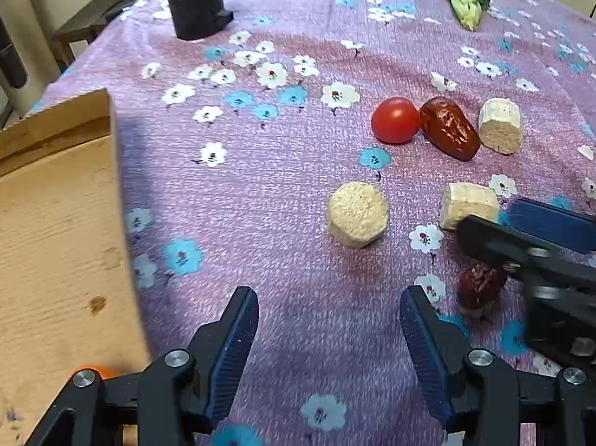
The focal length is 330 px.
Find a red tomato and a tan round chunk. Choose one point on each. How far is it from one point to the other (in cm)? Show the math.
Red tomato: at (394, 117), depth ≈ 20.3 cm
Tan round chunk: at (358, 215), depth ≈ 16.5 cm
Offset across the image ≈ 6.7 cm
Depth offset = 20.3 - 16.5 = 3.8 cm
Total distance = sqrt(offset across the image^2 + depth offset^2) = sqrt(6.7^2 + 3.8^2) = 7.7 cm
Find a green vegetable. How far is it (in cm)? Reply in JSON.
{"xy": [469, 2], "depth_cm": 33.4}
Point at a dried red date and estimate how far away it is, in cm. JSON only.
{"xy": [445, 125], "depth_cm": 20.3}
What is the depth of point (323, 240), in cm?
17.9
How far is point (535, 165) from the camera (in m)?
0.220
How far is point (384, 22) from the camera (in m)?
0.315
